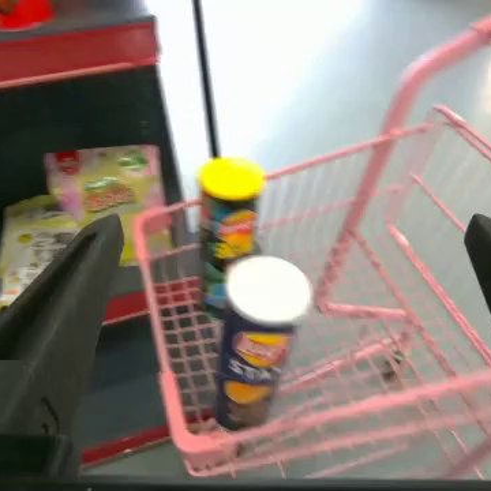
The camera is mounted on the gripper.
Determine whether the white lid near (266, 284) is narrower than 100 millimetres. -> yes
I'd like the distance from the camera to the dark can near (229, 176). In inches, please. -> about 18.1 inches
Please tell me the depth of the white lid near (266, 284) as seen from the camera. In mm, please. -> about 345 millimetres
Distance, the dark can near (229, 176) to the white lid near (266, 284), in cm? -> about 15.8 centimetres
